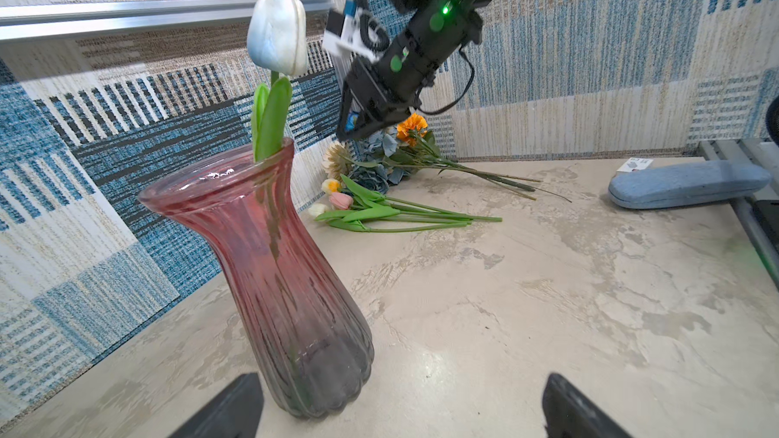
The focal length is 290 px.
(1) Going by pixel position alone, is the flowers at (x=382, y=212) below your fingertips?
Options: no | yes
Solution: no
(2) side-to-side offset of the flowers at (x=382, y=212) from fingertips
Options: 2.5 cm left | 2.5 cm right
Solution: 2.5 cm left
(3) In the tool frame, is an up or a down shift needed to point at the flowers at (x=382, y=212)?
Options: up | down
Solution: down
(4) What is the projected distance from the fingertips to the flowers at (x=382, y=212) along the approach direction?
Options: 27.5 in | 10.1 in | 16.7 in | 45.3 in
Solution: 16.7 in
